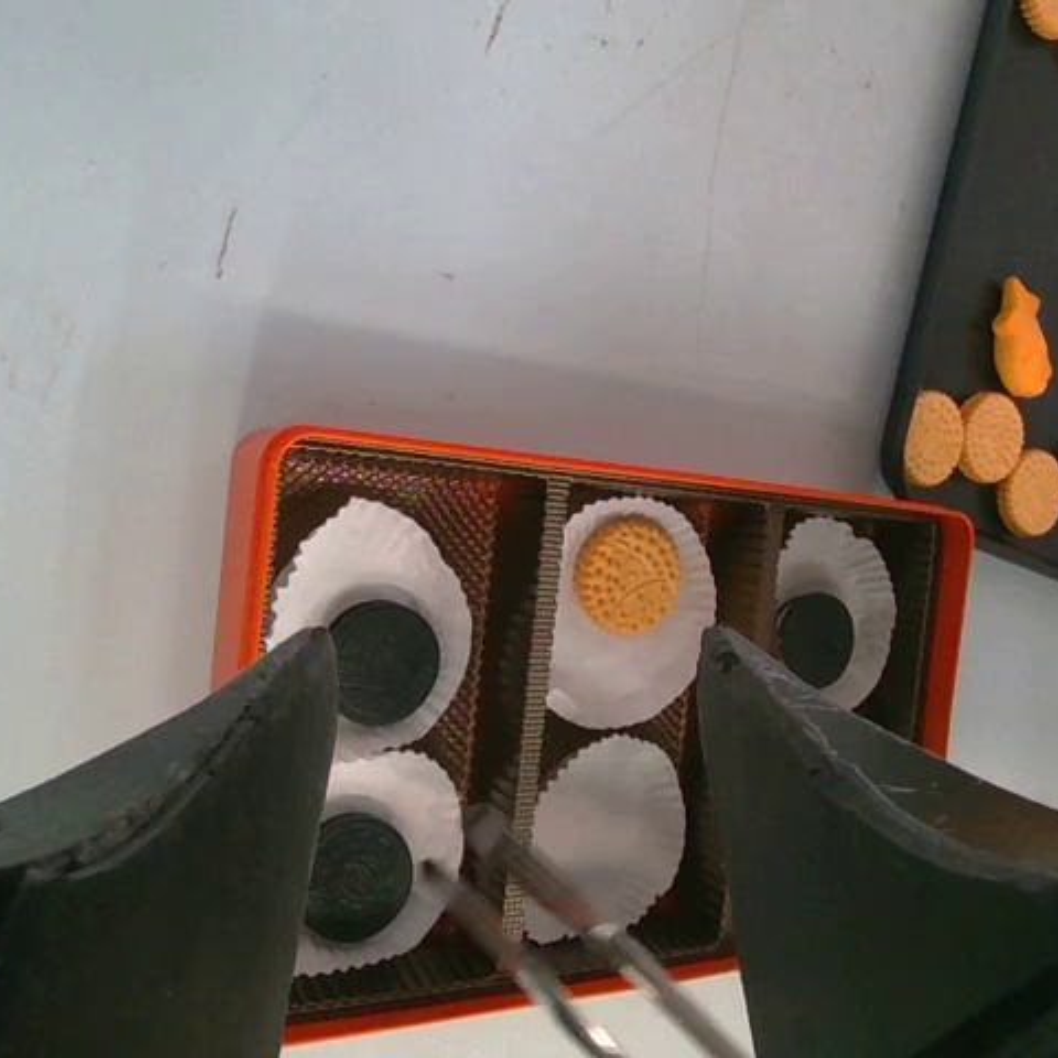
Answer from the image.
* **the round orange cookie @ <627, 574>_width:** 1.9 inches
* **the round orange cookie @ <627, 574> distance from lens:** 15.6 inches
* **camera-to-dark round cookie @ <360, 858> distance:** 13.9 inches
